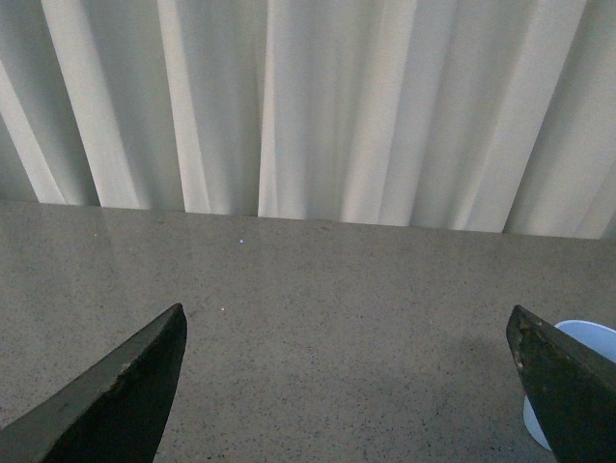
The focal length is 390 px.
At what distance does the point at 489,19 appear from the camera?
0.496 m

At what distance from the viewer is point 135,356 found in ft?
0.250

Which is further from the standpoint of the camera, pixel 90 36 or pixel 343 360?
pixel 90 36

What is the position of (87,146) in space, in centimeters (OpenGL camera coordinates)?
(-36.2, 13.9, -63.0)

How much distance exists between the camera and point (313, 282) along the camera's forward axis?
20.77 inches

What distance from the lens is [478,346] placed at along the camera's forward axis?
436 millimetres

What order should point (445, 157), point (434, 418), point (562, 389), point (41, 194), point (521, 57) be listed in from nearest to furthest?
1. point (562, 389)
2. point (434, 418)
3. point (521, 57)
4. point (445, 157)
5. point (41, 194)

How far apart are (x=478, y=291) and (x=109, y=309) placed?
1.574ft

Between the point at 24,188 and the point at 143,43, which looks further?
the point at 24,188

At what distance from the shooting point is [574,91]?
53.5 centimetres

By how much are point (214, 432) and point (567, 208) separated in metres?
0.612

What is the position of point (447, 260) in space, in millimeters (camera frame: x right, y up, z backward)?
(212, -44, -585)

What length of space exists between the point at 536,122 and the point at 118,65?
0.608 m

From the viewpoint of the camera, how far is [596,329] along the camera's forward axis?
0.329m

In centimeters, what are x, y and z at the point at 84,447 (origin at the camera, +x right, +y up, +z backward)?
(-3.6, -3.5, -6.1)

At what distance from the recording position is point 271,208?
0.665 metres

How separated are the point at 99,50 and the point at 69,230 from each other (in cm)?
28.6

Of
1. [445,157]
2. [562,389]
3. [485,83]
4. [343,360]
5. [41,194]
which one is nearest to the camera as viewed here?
[562,389]

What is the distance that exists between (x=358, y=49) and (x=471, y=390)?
0.445 meters

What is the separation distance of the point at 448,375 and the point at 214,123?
0.475 meters

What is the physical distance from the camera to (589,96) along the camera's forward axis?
530 millimetres

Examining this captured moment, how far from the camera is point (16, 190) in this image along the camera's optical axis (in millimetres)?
708

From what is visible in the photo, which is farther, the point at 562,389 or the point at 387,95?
the point at 387,95
